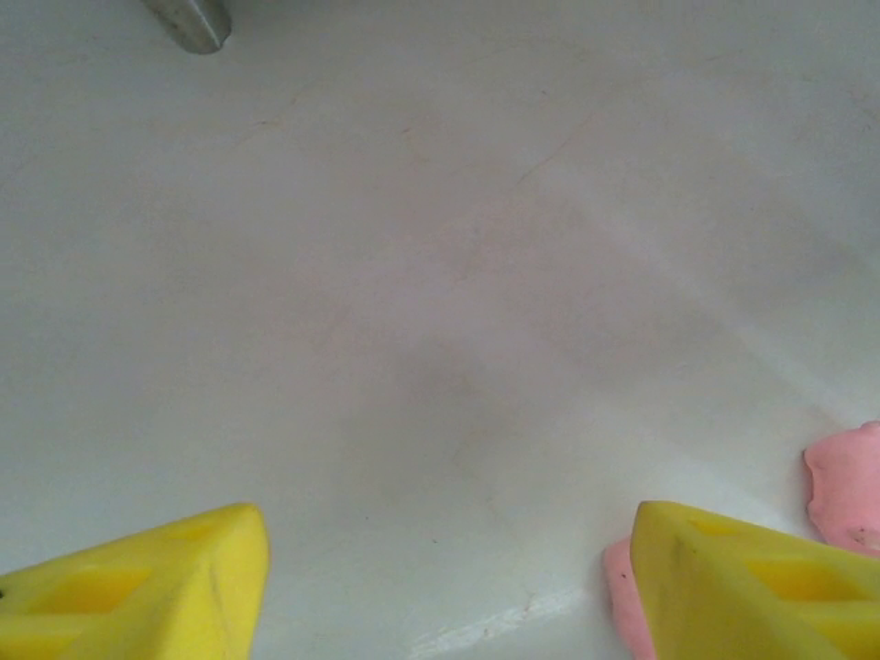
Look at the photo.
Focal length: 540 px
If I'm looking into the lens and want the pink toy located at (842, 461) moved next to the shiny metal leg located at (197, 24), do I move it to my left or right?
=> right
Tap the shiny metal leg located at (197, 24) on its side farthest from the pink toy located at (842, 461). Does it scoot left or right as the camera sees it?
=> right
